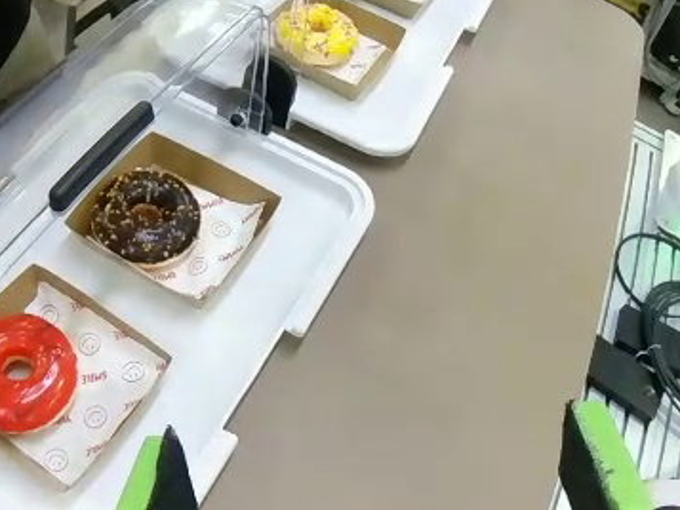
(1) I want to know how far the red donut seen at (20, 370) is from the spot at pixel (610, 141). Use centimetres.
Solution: 69.8
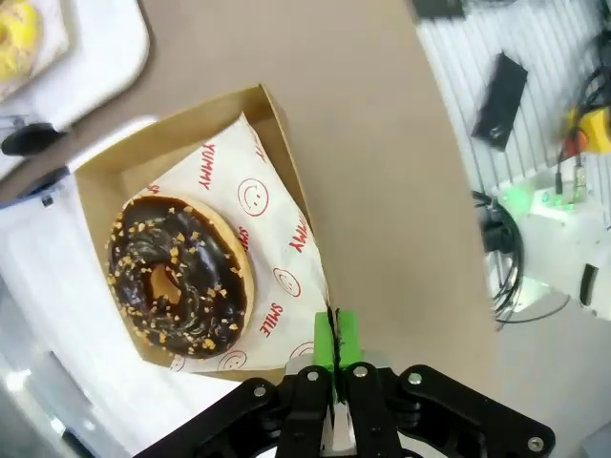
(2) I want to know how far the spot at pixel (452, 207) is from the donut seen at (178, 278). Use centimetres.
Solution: 29.3
